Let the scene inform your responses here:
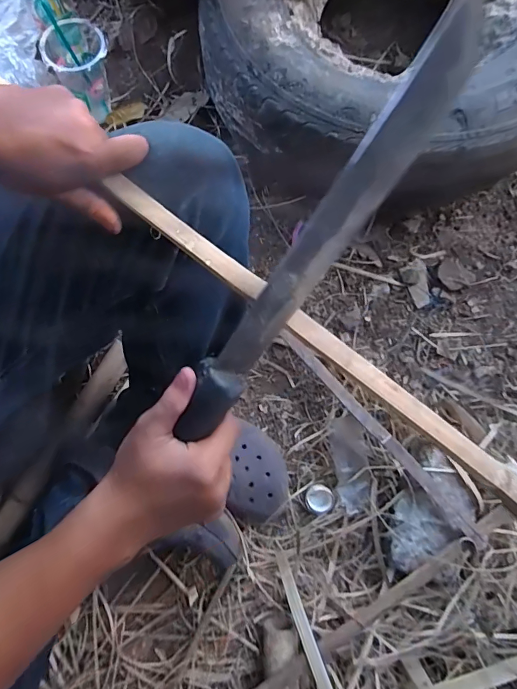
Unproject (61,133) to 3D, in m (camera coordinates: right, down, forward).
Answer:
(-0.133, -0.143, 0.254)

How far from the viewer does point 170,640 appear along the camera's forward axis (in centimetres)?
65.7

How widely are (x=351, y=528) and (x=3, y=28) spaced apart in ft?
3.558

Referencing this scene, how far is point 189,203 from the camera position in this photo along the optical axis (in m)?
0.305

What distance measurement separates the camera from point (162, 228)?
293 mm

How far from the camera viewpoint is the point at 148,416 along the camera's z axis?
0.309m

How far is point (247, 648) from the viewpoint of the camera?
654 mm

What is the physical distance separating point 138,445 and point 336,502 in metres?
0.451

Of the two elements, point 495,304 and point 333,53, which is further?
point 495,304

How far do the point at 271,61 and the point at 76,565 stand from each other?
0.568 m

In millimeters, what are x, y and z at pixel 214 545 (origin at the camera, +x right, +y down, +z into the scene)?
(-61, 240, 571)

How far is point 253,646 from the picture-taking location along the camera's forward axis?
655mm

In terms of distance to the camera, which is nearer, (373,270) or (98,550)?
(98,550)

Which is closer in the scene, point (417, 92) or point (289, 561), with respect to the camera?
point (417, 92)

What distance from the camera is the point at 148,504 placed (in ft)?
1.017

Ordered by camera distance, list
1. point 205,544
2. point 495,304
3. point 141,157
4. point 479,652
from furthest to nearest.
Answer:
1. point 495,304
2. point 479,652
3. point 205,544
4. point 141,157

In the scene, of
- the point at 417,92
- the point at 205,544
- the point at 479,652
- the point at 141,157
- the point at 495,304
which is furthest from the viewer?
the point at 495,304

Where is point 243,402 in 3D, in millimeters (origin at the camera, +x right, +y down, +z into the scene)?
(-31, 82, 691)

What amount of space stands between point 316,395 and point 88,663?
0.485 meters

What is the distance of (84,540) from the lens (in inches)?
12.25

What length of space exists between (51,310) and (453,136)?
0.500 metres

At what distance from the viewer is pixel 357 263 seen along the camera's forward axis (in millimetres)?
704

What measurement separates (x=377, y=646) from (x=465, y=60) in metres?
0.664
